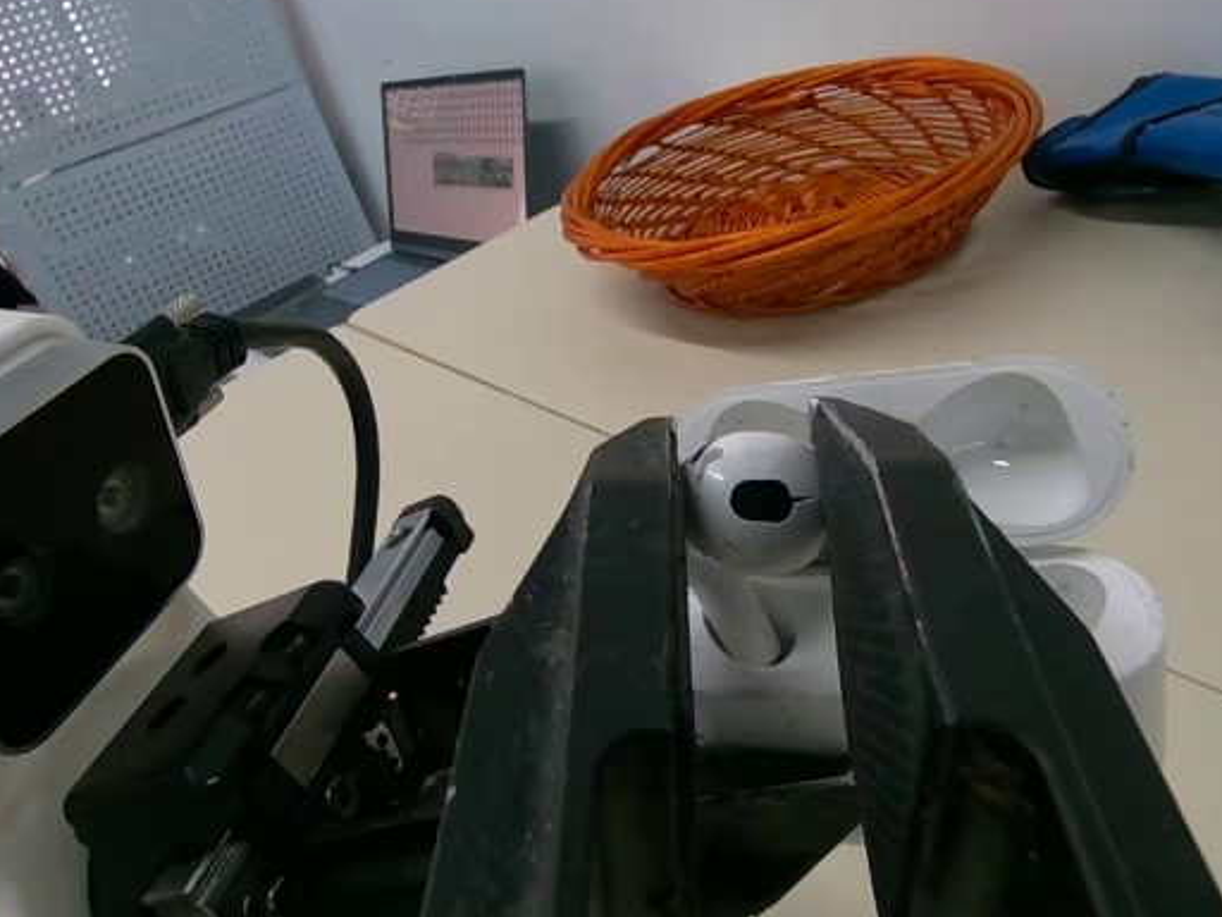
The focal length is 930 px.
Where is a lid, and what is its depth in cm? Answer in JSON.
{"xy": [1034, 435], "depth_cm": 10.6}
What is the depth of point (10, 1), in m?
1.177
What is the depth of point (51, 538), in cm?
11.4
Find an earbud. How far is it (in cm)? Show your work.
Location: (753, 483)
Edge pixels: (749, 430), (762, 573)
Span in the image = √((762 - 749)² + (573 - 430)²) = 144 px
Real span ≈ 1.4 cm
Depth = focal length × real span / span in the image = 930 × 1.4 / 144 = 9.0 cm
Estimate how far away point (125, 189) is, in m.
1.300
